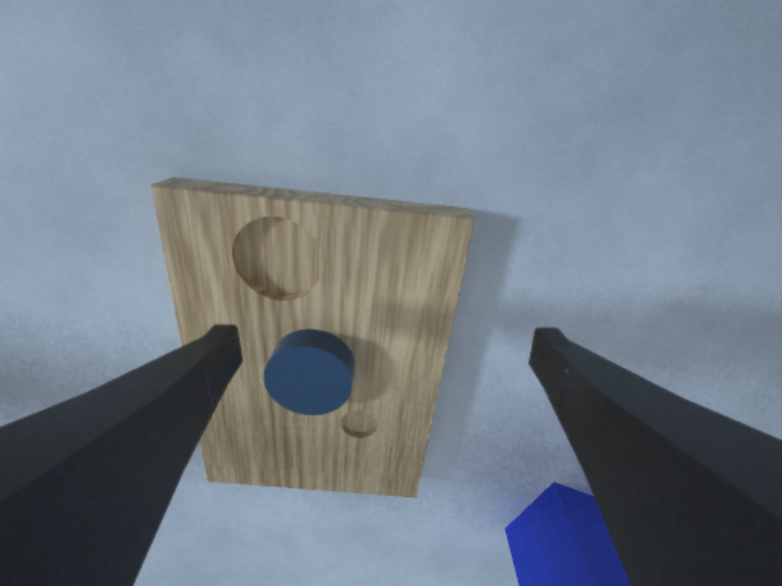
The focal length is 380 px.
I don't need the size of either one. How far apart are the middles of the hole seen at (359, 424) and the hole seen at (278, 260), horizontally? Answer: 0.092 metres
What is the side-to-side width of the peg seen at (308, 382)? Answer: 0.037 metres
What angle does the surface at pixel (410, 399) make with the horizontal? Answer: 0 deg
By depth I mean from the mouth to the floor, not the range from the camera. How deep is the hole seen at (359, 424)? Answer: 0.004 metres
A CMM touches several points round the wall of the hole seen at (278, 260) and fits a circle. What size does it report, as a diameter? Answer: 0.035 metres
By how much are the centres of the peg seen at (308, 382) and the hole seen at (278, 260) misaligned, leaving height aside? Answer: 0.051 metres
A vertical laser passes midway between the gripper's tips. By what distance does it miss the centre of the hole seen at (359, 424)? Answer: 0.074 metres
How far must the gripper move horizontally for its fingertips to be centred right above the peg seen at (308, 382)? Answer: 0.048 metres
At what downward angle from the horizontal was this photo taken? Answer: 62 deg
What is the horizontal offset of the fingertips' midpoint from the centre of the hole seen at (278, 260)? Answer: 0.046 metres
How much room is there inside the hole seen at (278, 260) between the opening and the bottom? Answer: 0.007 metres
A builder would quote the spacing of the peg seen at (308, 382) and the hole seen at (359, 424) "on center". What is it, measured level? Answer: 0.042 metres
